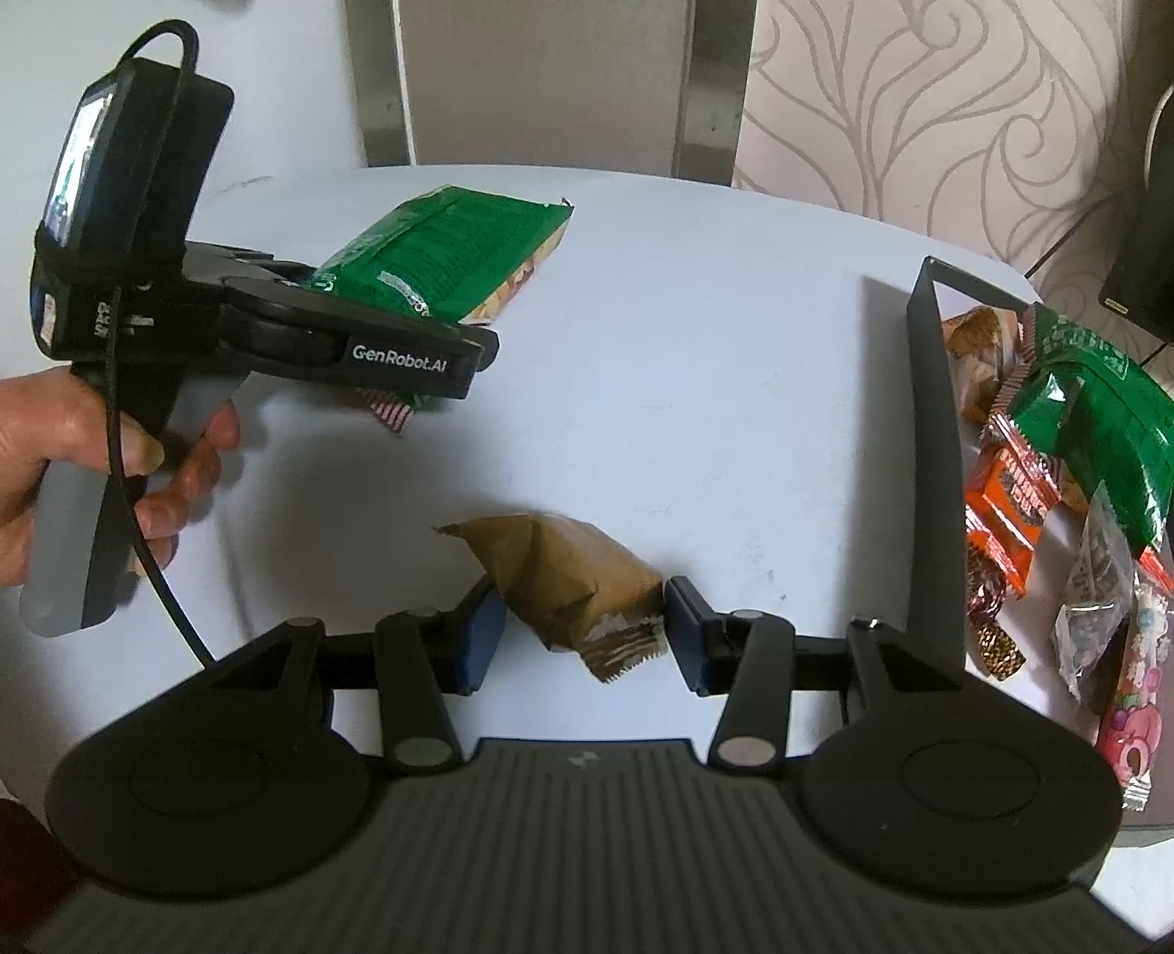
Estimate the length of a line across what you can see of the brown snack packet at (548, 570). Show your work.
True span ≈ 5.5 cm
Edge pixels: (478, 518), (660, 653)
Span in pixels = √((660 - 478)² + (653 - 518)²) = 227 px
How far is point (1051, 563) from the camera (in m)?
0.182
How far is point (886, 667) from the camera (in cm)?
7.7
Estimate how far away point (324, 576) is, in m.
0.181
